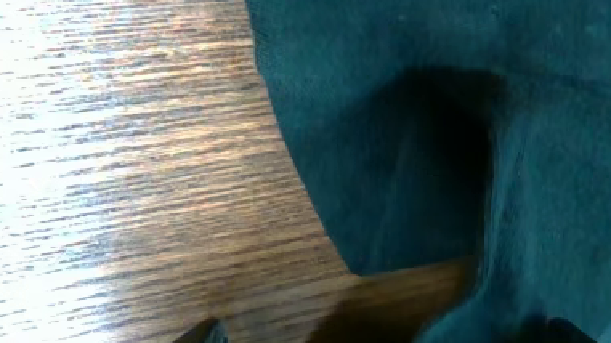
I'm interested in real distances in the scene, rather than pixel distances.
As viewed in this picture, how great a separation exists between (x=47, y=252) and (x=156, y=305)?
0.064ft

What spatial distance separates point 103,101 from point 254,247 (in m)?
0.035

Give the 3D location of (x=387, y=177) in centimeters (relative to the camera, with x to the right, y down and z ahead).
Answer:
(1.5, 0.1, 9.6)

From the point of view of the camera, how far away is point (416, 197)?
98 millimetres

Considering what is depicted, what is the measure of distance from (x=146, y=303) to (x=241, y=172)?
0.029 metres

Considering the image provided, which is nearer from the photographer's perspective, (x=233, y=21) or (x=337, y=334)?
(x=233, y=21)

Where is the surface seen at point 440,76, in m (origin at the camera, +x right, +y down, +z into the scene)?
(0.024, -0.017, 0.092)

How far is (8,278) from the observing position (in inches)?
3.63

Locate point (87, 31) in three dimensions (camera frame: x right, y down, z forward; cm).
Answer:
(-3.2, -2.1, 8.2)

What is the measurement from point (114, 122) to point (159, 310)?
35mm

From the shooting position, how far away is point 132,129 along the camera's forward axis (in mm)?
88

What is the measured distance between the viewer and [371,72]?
9.0 centimetres

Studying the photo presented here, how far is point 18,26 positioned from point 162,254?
4.1 cm

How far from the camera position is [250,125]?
0.297 feet

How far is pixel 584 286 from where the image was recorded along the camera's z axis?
10.9 cm

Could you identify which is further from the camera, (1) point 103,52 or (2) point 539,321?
(2) point 539,321

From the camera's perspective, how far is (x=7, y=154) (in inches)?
3.39

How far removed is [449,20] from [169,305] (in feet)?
0.233

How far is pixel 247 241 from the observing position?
97 mm

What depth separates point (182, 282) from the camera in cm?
9.7
